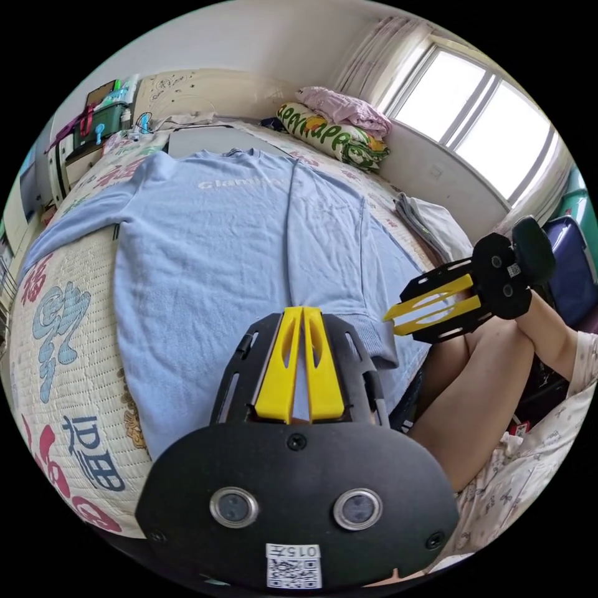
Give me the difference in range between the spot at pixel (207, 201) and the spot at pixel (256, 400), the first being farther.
About 19.8 cm

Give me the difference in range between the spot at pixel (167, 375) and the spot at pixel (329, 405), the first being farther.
About 6.7 cm

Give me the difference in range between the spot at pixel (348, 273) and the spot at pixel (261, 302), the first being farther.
About 7.7 cm

